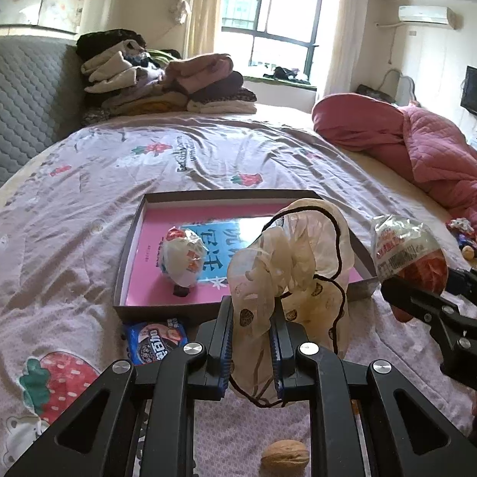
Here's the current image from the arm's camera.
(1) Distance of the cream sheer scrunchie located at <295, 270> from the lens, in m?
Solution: The camera is 0.114m from the cream sheer scrunchie located at <295, 270>.
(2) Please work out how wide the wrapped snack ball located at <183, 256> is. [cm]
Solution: Looks like 4.7cm.
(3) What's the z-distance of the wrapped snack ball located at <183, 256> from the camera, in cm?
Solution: It's 23.2cm away.
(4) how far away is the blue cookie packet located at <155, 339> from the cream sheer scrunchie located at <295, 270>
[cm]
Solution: It comes to 14.3cm.
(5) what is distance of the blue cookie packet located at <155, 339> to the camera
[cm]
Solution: Estimated at 18.0cm.
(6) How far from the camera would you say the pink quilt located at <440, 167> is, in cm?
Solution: I'd say 54.4cm.
